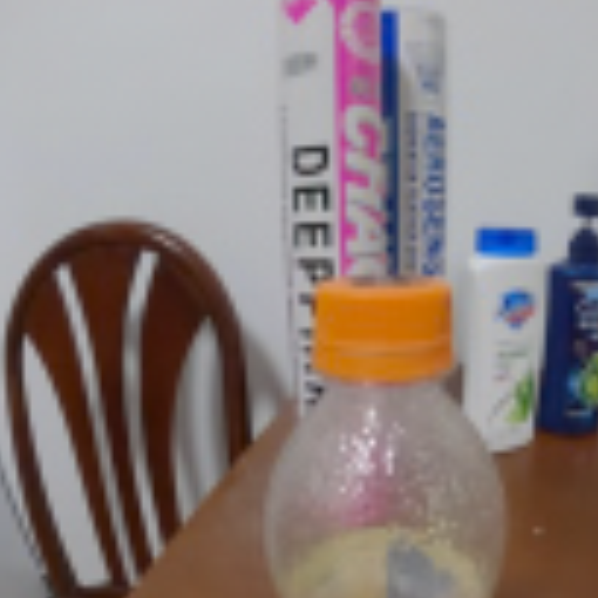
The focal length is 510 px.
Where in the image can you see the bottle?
(384,554)

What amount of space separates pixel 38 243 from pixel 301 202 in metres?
0.72

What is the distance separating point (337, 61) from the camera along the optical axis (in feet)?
0.98

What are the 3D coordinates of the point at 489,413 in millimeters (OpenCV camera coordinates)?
(169, 99, 425)

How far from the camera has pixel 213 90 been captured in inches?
27.58

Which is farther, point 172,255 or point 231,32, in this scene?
point 231,32

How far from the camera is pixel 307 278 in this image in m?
0.33

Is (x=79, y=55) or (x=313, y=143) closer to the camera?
(x=313, y=143)

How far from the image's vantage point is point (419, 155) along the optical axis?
0.38 metres

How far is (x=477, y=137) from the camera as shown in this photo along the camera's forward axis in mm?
633

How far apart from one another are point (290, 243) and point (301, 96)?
0.10 m

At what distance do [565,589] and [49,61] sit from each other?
1039mm

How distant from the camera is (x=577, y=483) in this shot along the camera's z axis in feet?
1.22

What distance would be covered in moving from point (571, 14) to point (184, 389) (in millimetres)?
809

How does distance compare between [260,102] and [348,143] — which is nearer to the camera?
[348,143]

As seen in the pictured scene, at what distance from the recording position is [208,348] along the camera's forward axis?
0.77 meters

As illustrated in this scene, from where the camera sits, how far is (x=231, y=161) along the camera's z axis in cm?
71.4

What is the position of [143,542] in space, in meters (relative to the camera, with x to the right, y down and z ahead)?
(-0.256, 0.359, 0.708)
